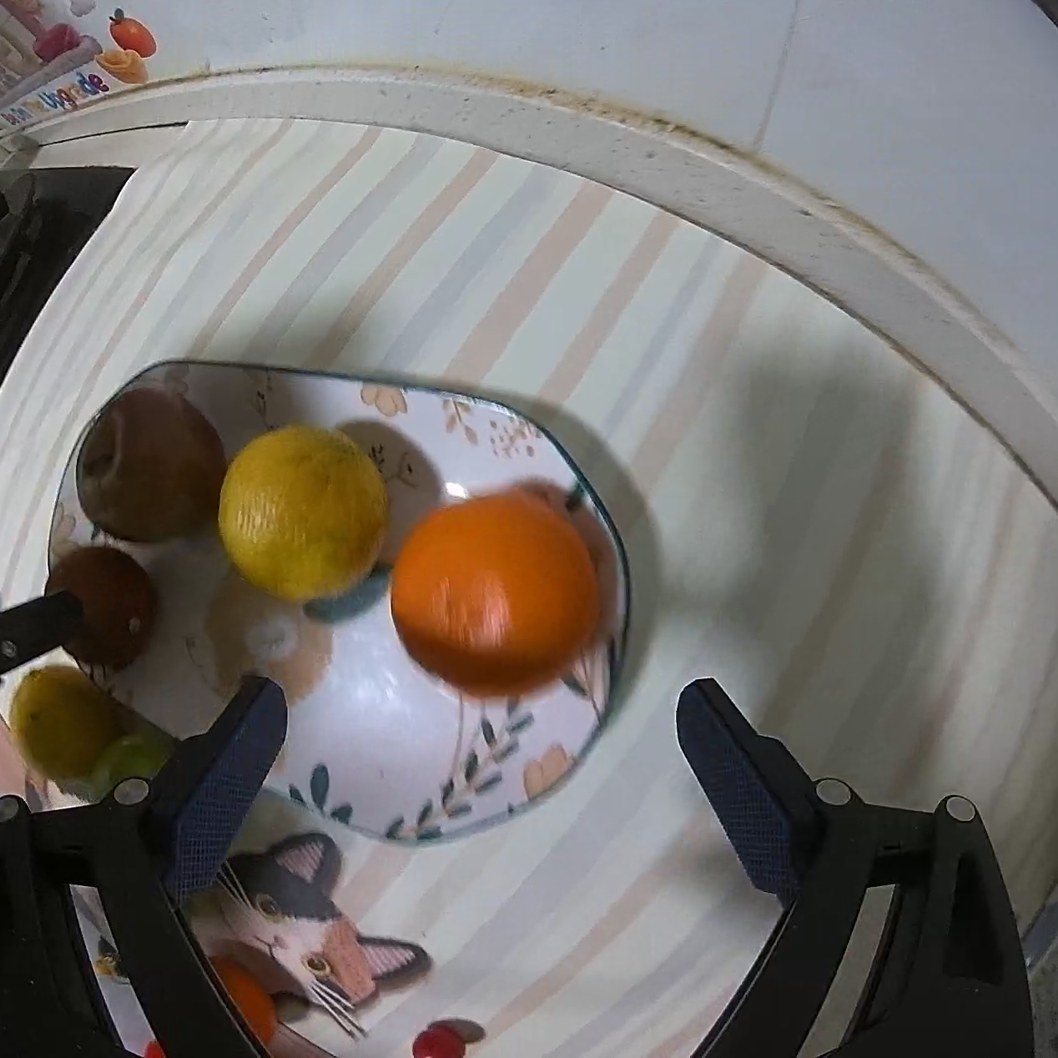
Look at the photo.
check: width of the bright orange round fruit < 12 centimeters? True or false? Answer: true
How far from the camera would you say the bright orange round fruit is, in cm? Leave out the unit. Answer: 13.2
